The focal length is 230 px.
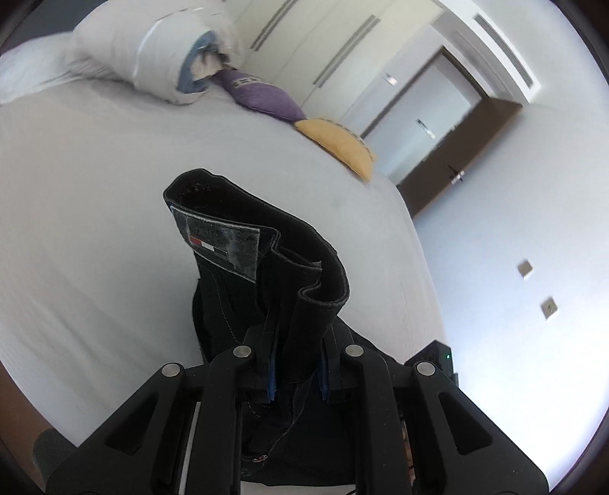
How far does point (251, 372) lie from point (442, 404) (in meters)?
0.064

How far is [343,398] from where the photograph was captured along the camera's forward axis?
2.62 inches

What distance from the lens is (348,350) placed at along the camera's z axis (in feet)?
0.255

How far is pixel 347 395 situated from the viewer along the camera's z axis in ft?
0.218

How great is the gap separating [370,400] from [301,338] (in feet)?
0.111

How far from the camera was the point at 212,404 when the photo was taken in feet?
0.169

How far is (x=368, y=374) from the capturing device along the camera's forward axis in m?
0.066

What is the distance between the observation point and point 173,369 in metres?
0.064

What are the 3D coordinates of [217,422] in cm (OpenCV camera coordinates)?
(-2.2, 4.3, 4.6)

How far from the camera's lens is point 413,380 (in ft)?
0.216

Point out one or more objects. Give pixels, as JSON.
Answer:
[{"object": "white bed", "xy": [95, 171]}, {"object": "rolled white duvet", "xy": [160, 49]}, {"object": "yellow cushion", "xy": [338, 146]}, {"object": "dark-framed door", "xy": [475, 141]}, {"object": "purple cushion", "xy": [262, 95]}]

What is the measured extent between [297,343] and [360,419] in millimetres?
37

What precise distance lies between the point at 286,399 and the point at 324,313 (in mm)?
51

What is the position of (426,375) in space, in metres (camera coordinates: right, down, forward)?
(0.041, 0.041, 0.064)

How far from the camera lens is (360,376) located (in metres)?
0.067
